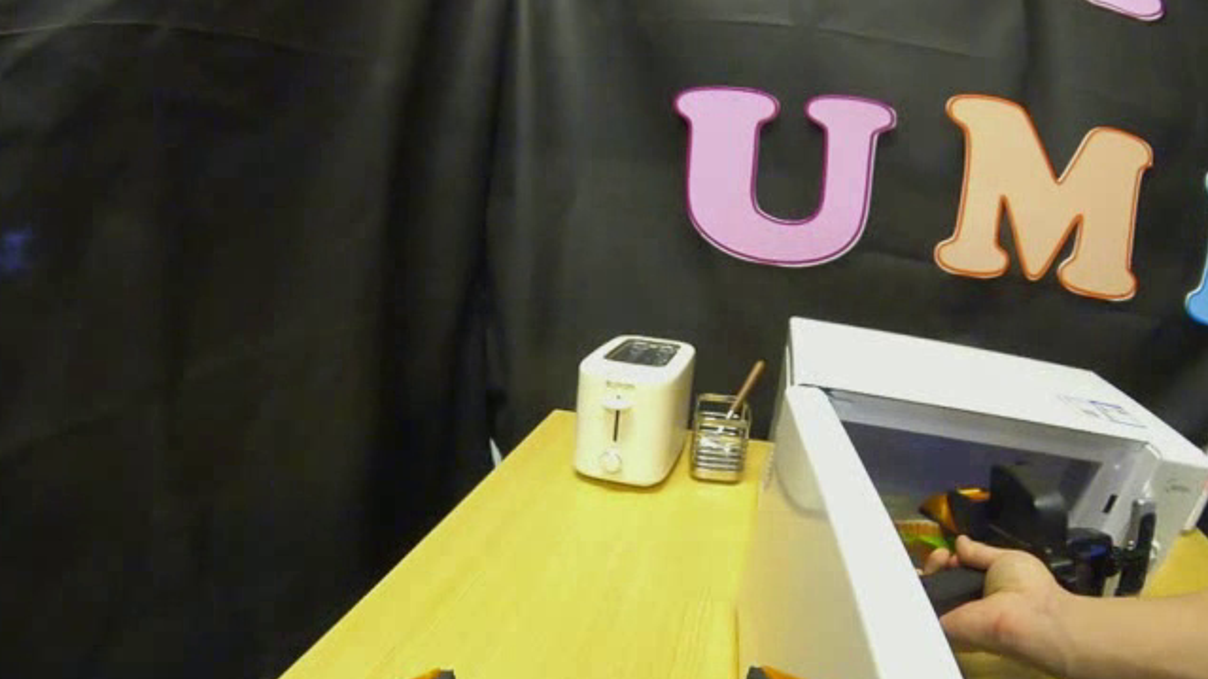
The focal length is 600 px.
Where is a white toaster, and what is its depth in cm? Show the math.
Pixel: (636, 373)
Edges: (577, 404), (686, 415)
Apparent size = √((686 − 577)² + (415 − 404)²) = 110 px
True size ≈ 12.9 cm
Depth = focal length × true size ÷ apparent size = 600 × 12.9 ÷ 110 = 70.4 cm
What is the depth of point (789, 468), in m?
0.380
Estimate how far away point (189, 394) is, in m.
0.476
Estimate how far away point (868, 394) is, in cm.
41.8
